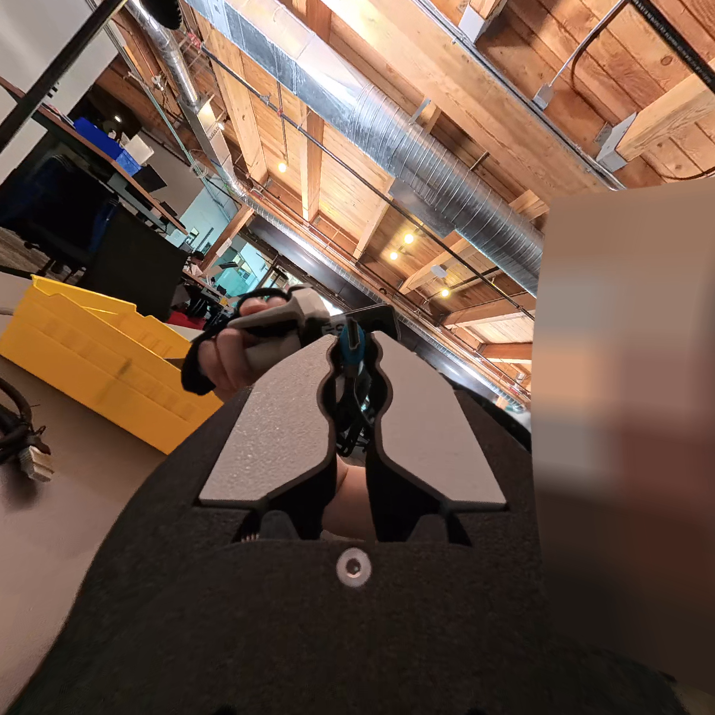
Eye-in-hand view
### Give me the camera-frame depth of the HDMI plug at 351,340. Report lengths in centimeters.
The depth is 12.8 cm.

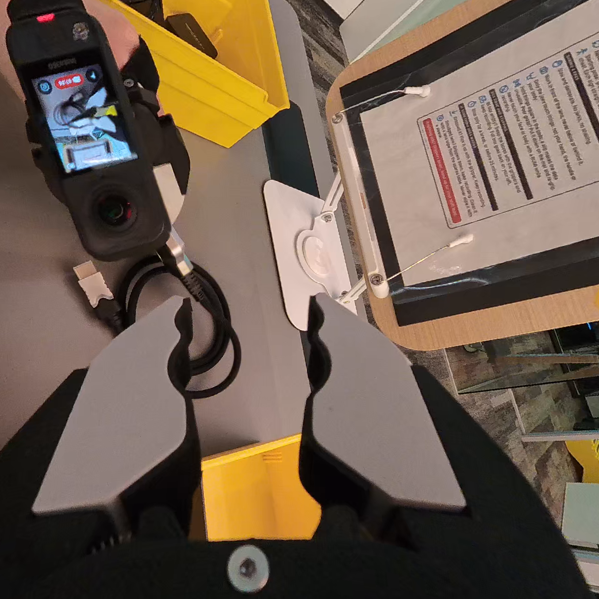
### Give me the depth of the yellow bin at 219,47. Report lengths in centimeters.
The depth is 50.9 cm.

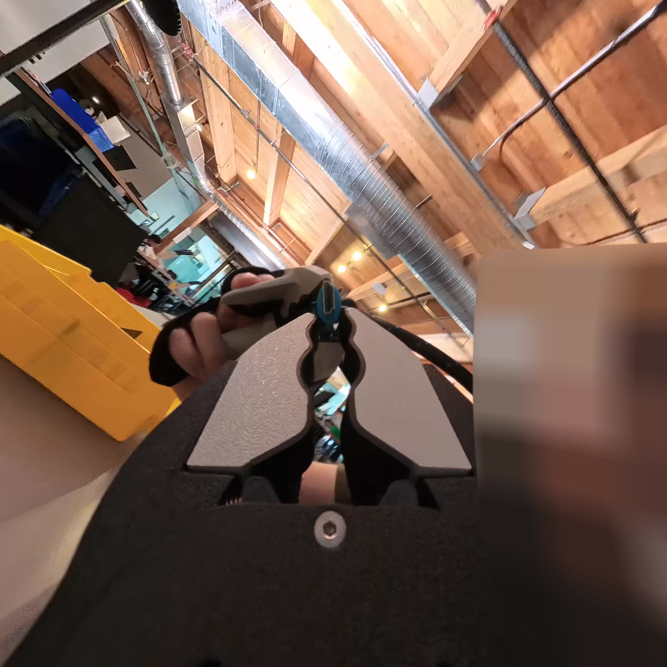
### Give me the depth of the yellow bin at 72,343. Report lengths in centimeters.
The depth is 32.6 cm.

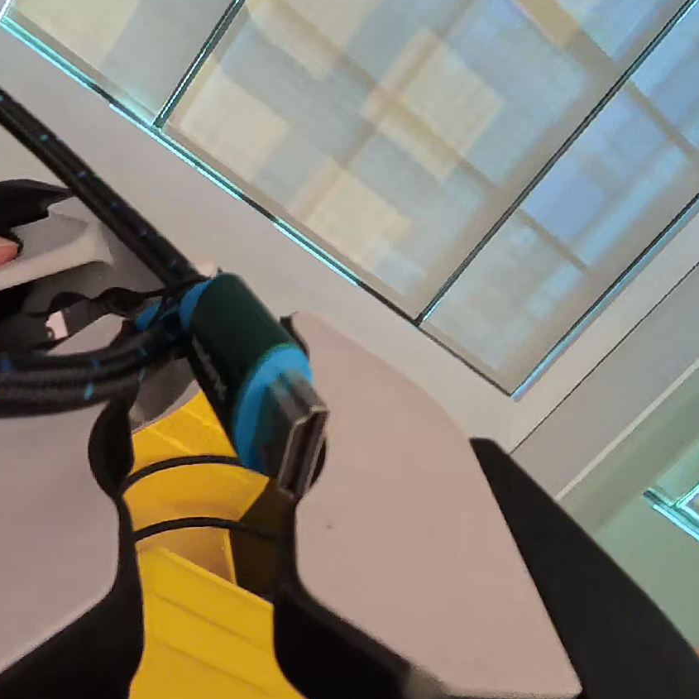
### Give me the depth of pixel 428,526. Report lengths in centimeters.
The depth is 8.4 cm.

